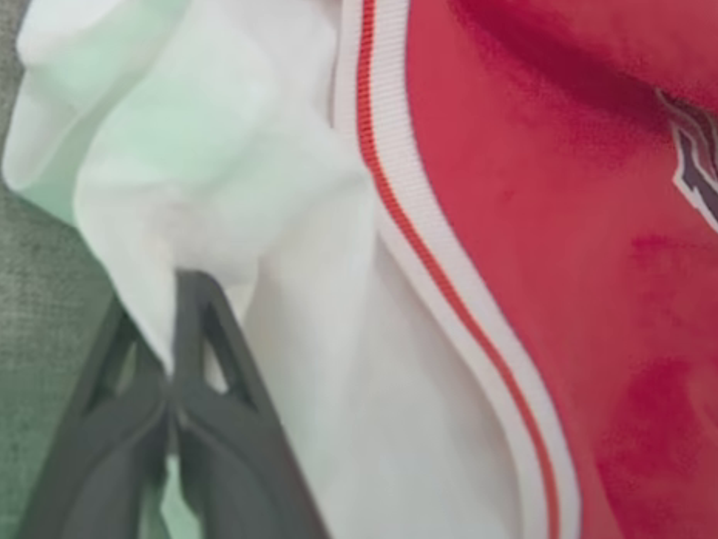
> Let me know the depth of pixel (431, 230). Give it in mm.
134 millimetres from the camera.
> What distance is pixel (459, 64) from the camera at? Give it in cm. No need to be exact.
Somewhere near 15 centimetres.
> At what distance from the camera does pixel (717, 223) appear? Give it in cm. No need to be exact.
The depth is 19 centimetres.
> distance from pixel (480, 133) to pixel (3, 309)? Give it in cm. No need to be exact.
Around 9 centimetres.
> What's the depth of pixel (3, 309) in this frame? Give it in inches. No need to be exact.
Somewhere near 4 inches.
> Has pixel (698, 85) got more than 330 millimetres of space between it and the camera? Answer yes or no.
no
